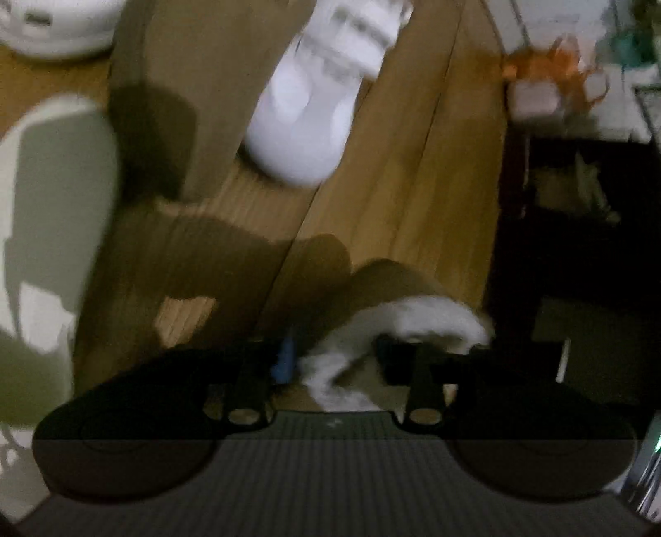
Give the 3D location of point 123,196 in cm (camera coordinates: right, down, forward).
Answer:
(-12.0, -3.7, 14.5)

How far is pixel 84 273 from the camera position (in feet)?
0.370

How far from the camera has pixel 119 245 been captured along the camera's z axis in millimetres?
146

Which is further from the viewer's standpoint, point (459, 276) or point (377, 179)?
point (459, 276)

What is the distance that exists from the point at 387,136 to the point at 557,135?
34.50 inches

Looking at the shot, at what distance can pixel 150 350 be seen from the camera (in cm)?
16.4

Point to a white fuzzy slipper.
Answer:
(417,322)

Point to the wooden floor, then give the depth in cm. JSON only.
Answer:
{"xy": [413, 186], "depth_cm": 39.7}

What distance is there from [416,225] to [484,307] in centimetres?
49.7

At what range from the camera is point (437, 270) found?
484 millimetres

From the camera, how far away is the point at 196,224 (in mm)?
183

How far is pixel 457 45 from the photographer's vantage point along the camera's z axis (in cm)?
51.8

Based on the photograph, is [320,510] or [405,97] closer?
[320,510]

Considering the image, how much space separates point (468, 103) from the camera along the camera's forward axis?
56.7 centimetres

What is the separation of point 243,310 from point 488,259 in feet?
2.303

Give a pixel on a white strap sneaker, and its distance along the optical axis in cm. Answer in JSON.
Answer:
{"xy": [320, 103], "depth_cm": 18.8}

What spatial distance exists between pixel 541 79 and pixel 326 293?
113.2cm

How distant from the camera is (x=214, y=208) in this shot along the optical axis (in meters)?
0.193

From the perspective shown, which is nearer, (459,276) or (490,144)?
(459,276)

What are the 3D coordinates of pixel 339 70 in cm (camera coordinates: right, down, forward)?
(0.3, -12.8, 18.2)
